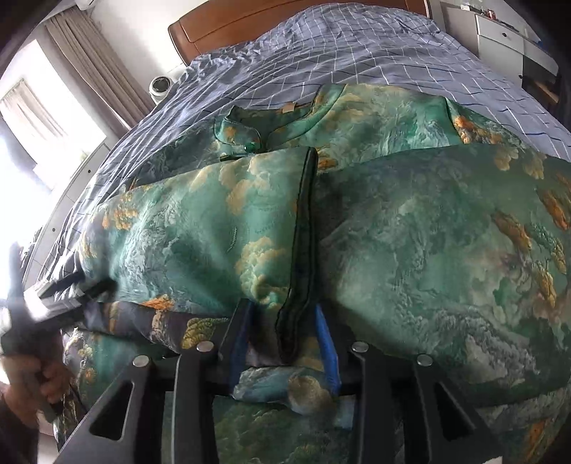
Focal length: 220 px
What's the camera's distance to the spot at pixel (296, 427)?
It's roughly 73 mm from the lens.
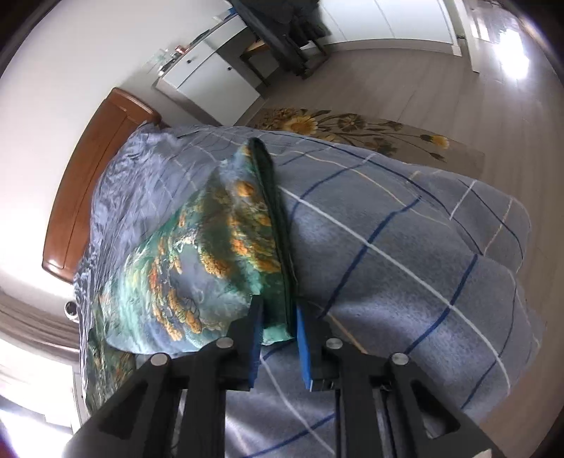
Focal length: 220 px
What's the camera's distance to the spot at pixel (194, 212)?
It's roughly 167 mm from the lens.
